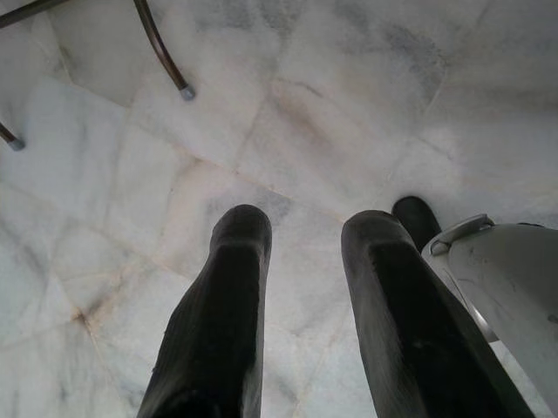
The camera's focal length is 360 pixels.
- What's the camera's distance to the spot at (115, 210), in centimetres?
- 76 cm.
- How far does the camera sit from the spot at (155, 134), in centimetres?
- 72 cm.
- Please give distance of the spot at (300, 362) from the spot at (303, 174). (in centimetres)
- 36 cm.
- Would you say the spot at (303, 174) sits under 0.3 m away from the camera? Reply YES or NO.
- NO.
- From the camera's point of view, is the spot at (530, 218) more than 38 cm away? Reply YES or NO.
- YES.
